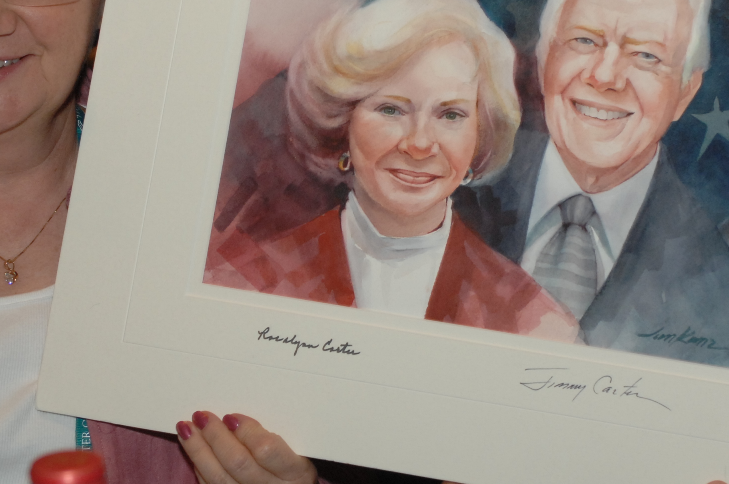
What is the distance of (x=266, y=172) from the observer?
1721 millimetres

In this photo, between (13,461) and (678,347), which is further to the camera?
(13,461)

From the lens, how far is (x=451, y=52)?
5.50ft

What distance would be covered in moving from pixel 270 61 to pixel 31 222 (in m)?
0.60

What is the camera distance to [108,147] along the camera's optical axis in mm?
1747

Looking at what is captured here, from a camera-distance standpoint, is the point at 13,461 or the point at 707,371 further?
the point at 13,461

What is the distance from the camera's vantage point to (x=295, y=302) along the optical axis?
5.58 ft

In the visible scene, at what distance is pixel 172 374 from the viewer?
1742 mm

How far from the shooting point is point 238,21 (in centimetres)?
172

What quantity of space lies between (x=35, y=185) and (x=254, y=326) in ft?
1.93

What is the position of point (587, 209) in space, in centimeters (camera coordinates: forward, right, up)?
(165, 28, 4)

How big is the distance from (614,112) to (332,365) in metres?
0.48

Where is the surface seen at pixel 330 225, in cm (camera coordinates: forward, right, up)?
(171, -4, 2)

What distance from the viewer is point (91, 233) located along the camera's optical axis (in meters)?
1.75

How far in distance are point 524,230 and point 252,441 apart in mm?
435

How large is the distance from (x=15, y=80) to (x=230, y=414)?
61 centimetres

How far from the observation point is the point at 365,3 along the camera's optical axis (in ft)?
5.56

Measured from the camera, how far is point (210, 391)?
173cm

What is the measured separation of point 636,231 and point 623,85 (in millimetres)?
183

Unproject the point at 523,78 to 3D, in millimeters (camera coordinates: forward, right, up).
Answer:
(1656, 202, 208)

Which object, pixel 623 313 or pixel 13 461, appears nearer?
pixel 623 313
